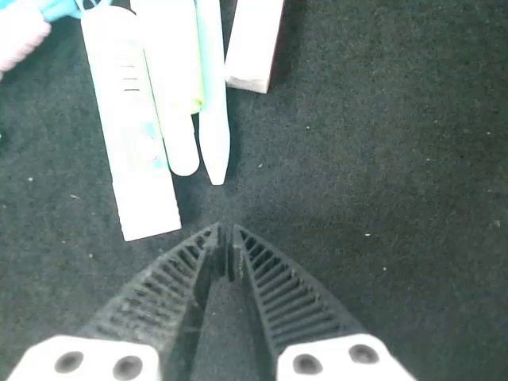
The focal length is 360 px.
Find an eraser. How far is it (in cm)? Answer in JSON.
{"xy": [252, 41], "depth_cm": 13.4}
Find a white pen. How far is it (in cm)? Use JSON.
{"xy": [214, 125], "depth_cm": 13.6}
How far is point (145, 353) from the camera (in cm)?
7.3
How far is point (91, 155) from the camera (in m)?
0.140
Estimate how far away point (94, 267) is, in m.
0.139
